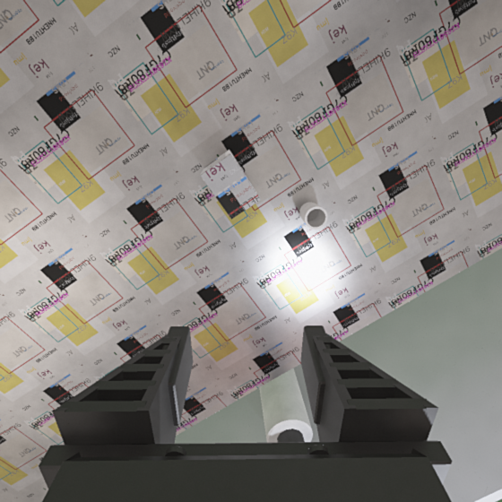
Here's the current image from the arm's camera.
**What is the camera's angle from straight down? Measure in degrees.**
21°

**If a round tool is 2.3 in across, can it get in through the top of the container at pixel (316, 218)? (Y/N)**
N

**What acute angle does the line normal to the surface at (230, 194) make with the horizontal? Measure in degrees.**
90°

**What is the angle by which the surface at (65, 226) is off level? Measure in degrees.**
0°

